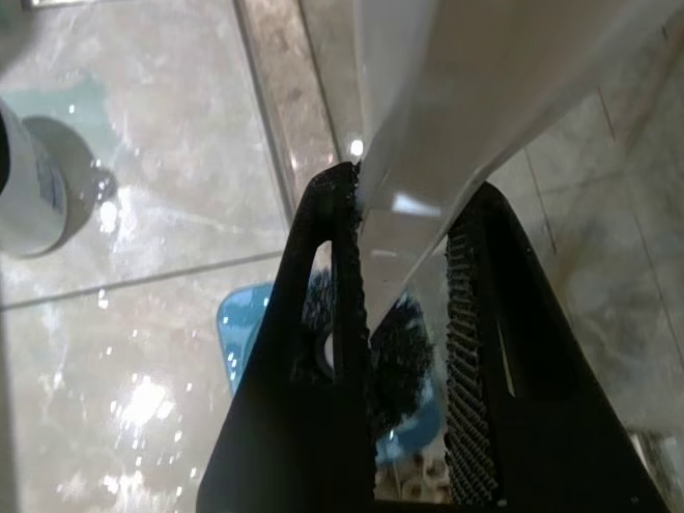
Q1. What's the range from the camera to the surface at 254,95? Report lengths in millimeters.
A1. About 548 millimeters

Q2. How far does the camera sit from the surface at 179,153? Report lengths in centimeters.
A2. About 52.8 centimeters

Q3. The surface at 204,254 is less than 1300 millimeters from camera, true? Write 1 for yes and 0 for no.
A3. 1

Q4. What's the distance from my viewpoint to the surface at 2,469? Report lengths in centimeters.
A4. About 46.5 centimeters

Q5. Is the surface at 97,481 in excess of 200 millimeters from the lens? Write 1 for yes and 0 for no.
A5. 1

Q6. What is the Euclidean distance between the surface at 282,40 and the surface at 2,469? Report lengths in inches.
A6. About 14.6 inches

